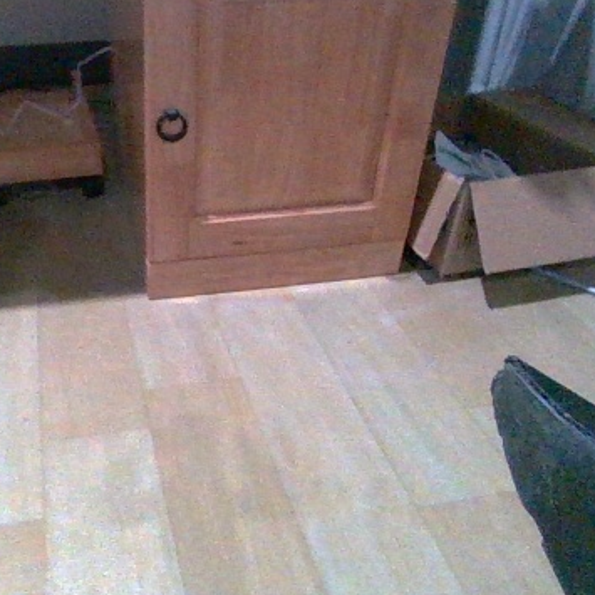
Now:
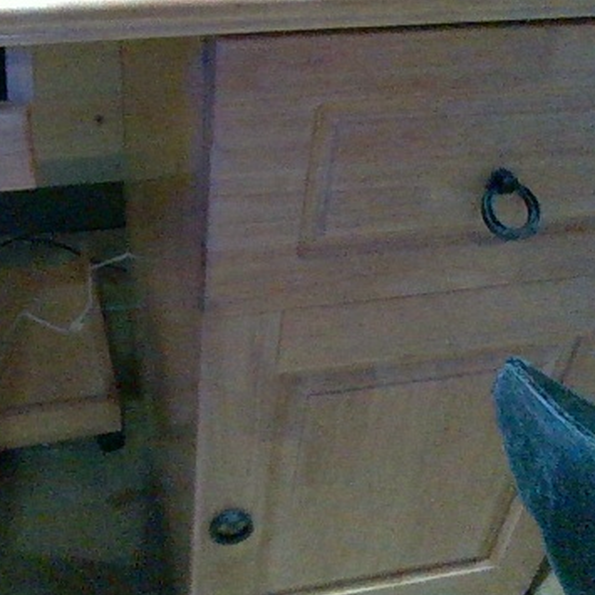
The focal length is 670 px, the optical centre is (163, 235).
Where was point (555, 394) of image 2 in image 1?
on the gripper
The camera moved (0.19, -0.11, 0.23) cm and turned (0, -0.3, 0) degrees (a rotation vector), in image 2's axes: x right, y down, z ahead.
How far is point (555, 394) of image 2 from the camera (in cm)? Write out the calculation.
Same point in image 1: it moves with the camera, so can't triangulate
Estimated depth ≈ 8.9 cm
